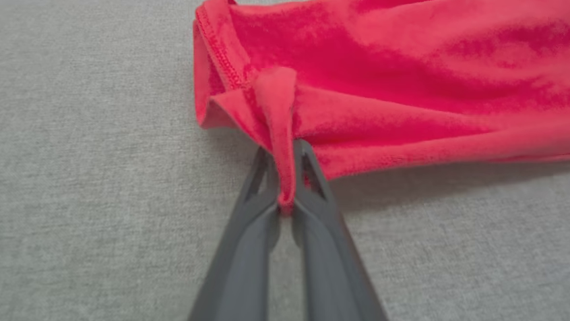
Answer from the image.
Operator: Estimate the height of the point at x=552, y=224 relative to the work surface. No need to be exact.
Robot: 0 cm
